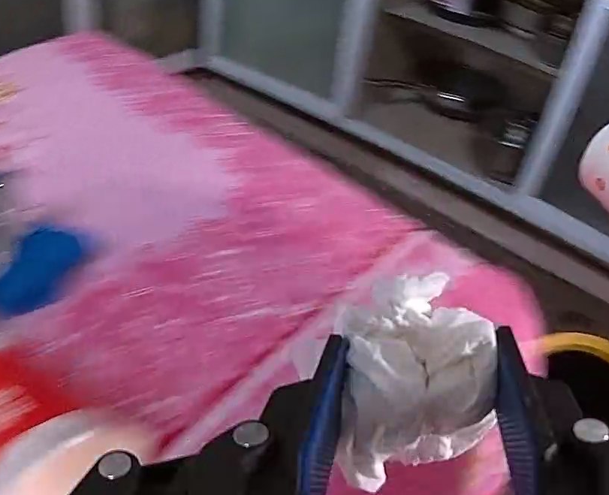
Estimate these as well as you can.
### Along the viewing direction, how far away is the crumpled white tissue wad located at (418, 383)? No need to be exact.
Approx. 11cm.

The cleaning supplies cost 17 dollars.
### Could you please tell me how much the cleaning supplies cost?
17 dollars

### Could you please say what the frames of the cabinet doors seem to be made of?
They seem to be made of grey metal, possibly aluminium.

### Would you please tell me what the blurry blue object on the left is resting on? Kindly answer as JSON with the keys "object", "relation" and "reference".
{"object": "blurry blue object", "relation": "on", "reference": "pink surface"}

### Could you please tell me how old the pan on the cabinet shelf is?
I'm sorry, but the pan's age can't be told from this photo.

